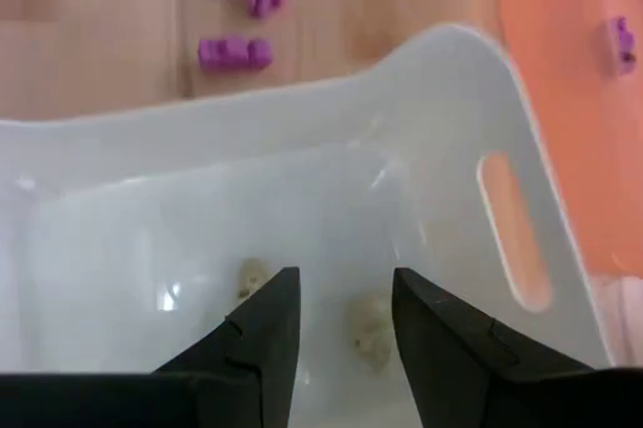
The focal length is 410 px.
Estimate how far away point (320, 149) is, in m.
0.19
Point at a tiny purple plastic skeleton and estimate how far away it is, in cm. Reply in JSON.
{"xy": [232, 54], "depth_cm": 18.7}
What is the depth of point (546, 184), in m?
0.13
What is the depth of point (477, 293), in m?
0.17
